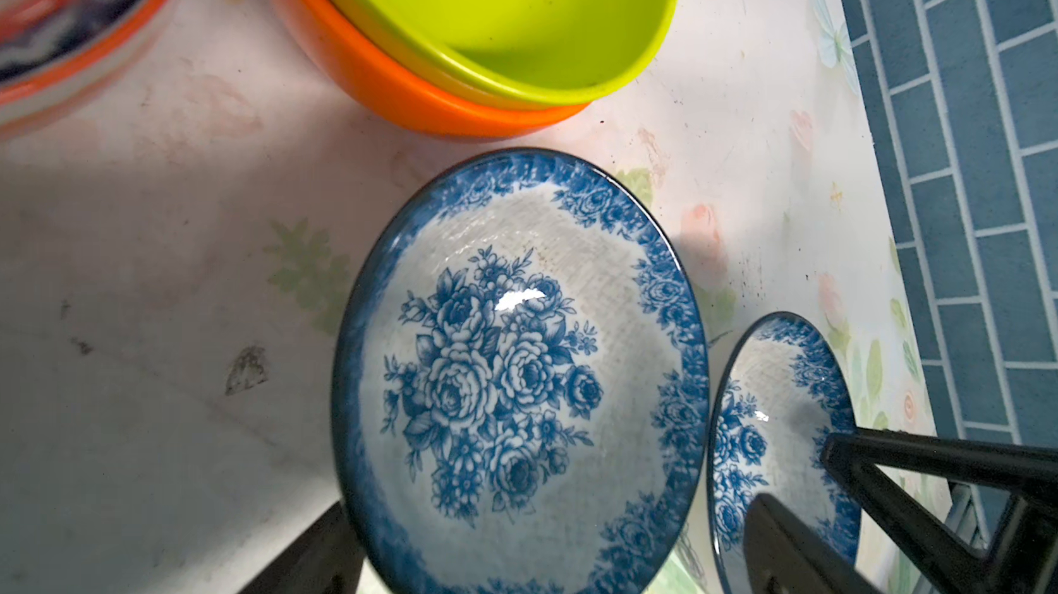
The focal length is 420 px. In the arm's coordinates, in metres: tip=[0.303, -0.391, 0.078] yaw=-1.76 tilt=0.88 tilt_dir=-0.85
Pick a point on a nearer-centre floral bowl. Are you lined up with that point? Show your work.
Nearer-centre floral bowl: at (518, 376)
Where the gripper would land, going straight down: (479, 468)
Offset right in the image: about 0.015 m
Offset up in the image: about 0.023 m
Image right, in the arm's axes = (cos(yaw), sin(yaw)) = (cos(-1.76), sin(-1.76)) = (-0.188, -0.982)
Image up, in the arm's axes = (-sin(yaw), cos(yaw)) = (0.982, -0.188)
Move = offset right * image right + offset up * image up = 0.015 * (-0.188, -0.982) + 0.023 * (0.982, -0.188) = (0.020, -0.019) m
Goal = tip + move = (0.303, -0.391) + (0.020, -0.019) = (0.323, -0.410) m
Distance to move = sqrt(0.020^2 + (-0.019)^2) = 0.028 m
Lined up (within 0.02 m)? 0.028 >= 0.02, so no
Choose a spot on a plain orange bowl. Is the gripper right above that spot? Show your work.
Plain orange bowl: at (379, 60)
Where the gripper would land, going straight down: (479, 468)
Offset right in the image: about -0.042 m
Offset up in the image: about 0.090 m
Image right, in the arm's axes = (cos(yaw), sin(yaw)) = (cos(-1.76), sin(-1.76)) = (-0.188, -0.982)
Image up, in the arm's axes = (-sin(yaw), cos(yaw)) = (0.982, -0.188)
Move = offset right * image right + offset up * image up = -0.042 * (-0.188, -0.982) + 0.090 * (0.982, -0.188) = (0.096, 0.024) m
Goal = tip + move = (0.303, -0.391) + (0.096, 0.024) = (0.399, -0.367) m
Distance to move = sqrt(0.096^2 + 0.024^2) = 0.099 m
Lined up (within 0.02 m)? 0.099 >= 0.02, so no
